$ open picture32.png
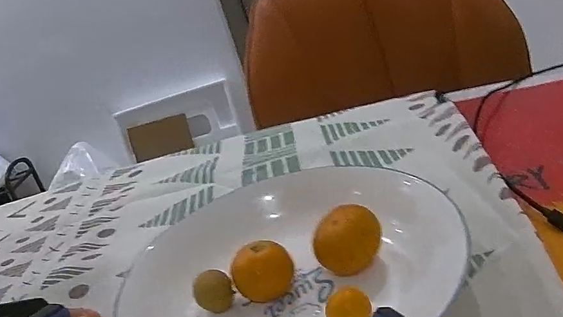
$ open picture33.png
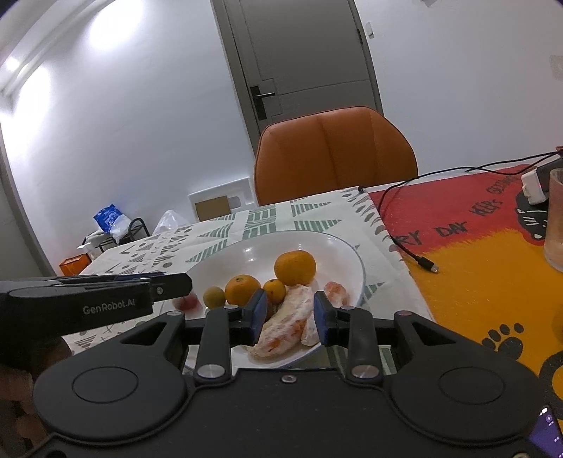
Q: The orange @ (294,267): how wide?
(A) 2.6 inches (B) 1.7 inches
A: B
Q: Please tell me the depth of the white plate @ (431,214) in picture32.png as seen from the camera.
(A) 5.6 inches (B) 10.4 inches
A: B
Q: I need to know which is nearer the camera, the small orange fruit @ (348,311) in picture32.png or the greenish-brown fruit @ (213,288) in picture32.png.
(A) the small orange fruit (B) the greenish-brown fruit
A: A
